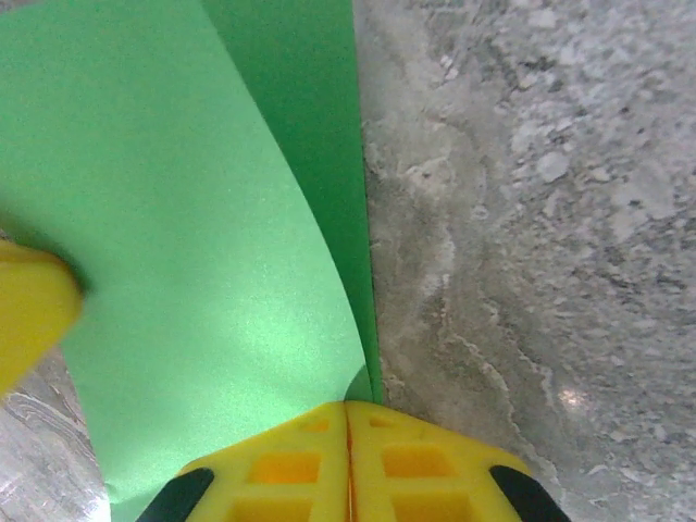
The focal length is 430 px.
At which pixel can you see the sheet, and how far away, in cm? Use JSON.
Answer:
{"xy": [185, 250], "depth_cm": 9.0}

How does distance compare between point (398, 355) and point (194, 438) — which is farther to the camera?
point (194, 438)

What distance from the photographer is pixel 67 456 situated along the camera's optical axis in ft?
0.50

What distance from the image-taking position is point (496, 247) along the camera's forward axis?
0.07m

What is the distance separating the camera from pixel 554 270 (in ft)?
0.21

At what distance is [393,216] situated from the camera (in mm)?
72

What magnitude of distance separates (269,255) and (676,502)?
8.4 centimetres

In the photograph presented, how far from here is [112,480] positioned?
5.71 inches

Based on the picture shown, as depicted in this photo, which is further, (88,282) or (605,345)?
(88,282)

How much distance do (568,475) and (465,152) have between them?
0.06 meters

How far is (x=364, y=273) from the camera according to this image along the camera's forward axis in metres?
0.08

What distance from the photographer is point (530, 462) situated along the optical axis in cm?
8.0

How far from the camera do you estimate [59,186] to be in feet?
0.32

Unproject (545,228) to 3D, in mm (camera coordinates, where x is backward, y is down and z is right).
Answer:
(-63, -5, 29)

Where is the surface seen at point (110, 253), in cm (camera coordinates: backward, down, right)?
(-9.9, -0.2, -5.6)

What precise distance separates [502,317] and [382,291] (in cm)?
2.1

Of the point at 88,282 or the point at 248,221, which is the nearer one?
the point at 248,221

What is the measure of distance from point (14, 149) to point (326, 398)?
0.09 m
